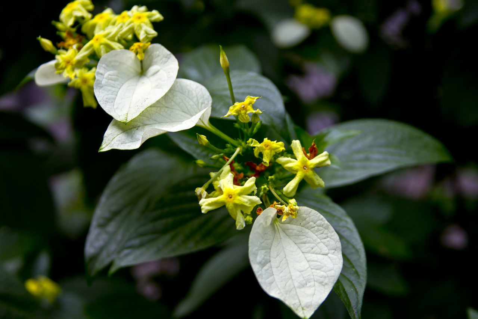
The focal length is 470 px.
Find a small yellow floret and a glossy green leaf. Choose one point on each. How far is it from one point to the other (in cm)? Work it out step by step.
Small yellow floret: pixel (244, 109), depth: about 18.2 cm
Glossy green leaf: pixel (152, 215), depth: about 21.7 cm
Gap in the image plane: about 6.2 cm
Depth gap = 21.7 - 18.2 = 3.5 cm
Straight-line distance = sqrt(gap in the image plane^2 + depth gap^2) = sqrt(6.2^2 + 3.5^2) = 7.1 cm
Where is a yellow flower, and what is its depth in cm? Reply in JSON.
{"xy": [233, 199], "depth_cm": 17.0}
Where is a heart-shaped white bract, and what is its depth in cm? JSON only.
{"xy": [162, 117], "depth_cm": 19.1}
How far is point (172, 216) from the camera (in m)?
0.218
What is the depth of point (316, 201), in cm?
21.2
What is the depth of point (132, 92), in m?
0.193
